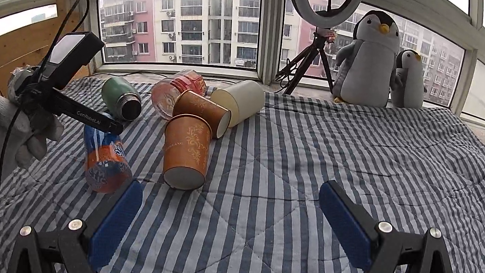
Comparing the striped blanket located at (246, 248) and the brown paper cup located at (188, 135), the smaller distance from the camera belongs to the striped blanket.
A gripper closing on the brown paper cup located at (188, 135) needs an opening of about 6 cm.
